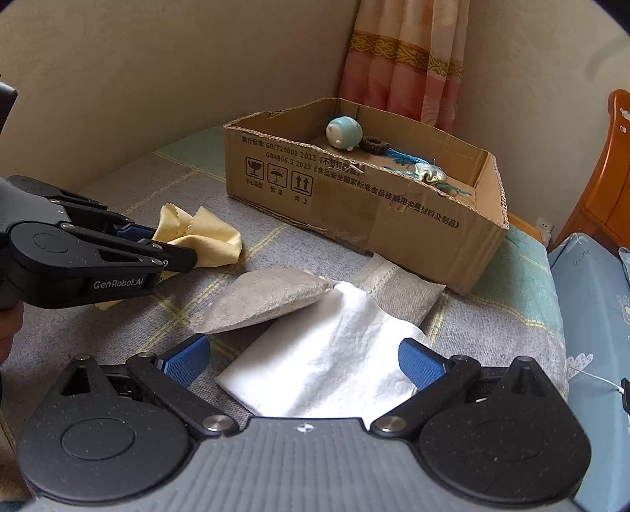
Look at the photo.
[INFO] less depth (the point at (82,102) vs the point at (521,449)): the point at (521,449)
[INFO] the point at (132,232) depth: 7.0 inches
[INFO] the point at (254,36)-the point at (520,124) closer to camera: the point at (254,36)
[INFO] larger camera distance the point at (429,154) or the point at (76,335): the point at (429,154)
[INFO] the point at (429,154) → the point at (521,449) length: 16.6 inches
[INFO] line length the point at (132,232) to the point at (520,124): 48.0 inches
